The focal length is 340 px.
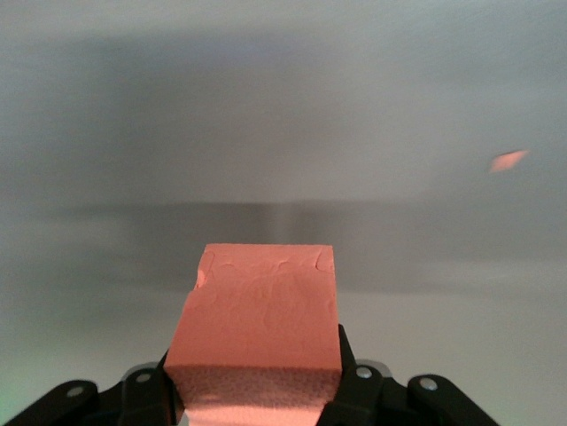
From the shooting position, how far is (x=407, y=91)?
184 mm

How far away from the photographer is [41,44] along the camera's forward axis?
0.188 metres

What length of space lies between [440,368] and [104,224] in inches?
11.31

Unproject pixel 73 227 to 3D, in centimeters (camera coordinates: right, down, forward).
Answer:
(-15.2, 1.0, 24.5)

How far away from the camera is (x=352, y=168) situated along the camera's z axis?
207 millimetres

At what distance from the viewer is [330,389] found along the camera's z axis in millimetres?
117

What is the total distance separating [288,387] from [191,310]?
0.046 m

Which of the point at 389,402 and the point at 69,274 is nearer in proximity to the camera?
the point at 389,402

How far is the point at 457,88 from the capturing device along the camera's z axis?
0.180 metres

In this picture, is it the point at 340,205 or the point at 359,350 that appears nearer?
the point at 340,205

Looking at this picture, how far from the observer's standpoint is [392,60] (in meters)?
0.177

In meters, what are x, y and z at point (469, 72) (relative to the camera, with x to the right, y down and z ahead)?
(0.095, -0.074, 0.176)

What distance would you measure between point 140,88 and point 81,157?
6.5cm

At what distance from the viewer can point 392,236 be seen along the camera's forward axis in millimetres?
228

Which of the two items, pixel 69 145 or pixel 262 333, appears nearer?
pixel 262 333

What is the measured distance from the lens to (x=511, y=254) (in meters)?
0.227

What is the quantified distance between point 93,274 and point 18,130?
4.48 inches
